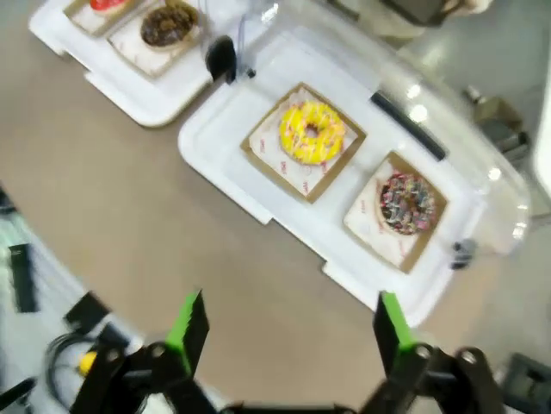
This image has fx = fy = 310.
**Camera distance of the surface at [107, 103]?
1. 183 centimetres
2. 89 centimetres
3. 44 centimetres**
3

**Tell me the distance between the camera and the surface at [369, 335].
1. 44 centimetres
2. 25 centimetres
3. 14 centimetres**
1

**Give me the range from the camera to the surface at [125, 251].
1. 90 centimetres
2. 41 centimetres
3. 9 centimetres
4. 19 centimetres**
2

